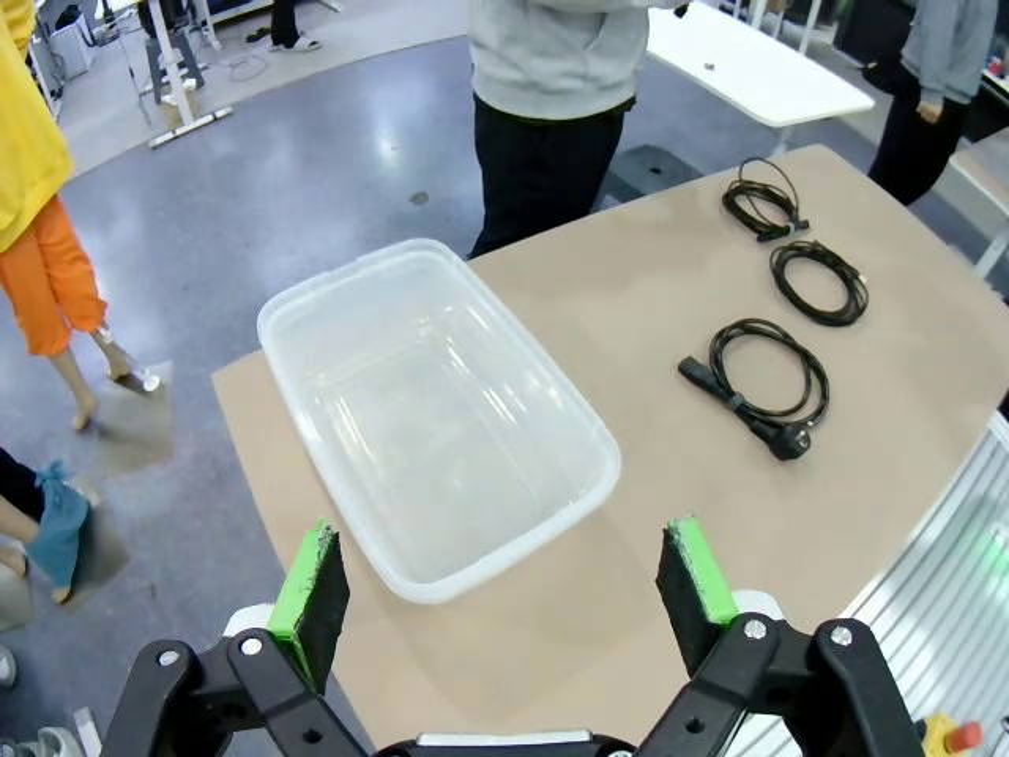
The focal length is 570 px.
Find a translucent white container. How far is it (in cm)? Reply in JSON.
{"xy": [461, 453], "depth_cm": 56.2}
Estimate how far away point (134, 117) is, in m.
2.706
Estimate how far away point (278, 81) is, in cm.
283.1
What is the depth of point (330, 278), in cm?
54.8
